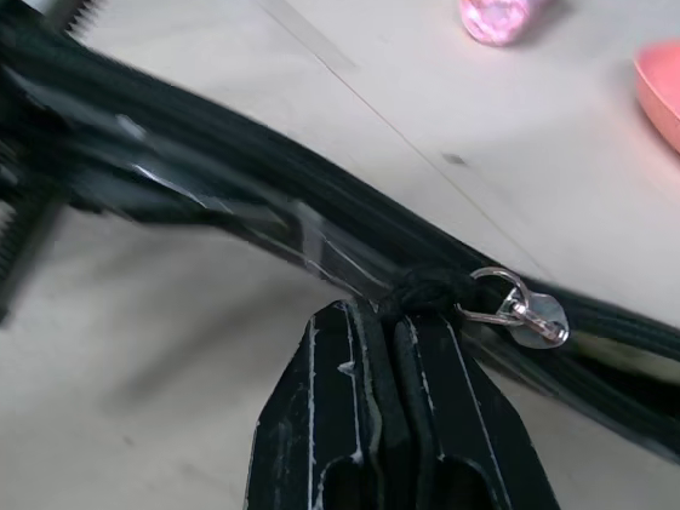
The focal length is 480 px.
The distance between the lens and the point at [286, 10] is 40 cm.
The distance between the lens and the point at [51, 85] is 11 cm.
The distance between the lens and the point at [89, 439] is 17 cm.
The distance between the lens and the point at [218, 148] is 10 cm.
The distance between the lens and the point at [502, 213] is 27 cm.
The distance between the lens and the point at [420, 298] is 8 cm.
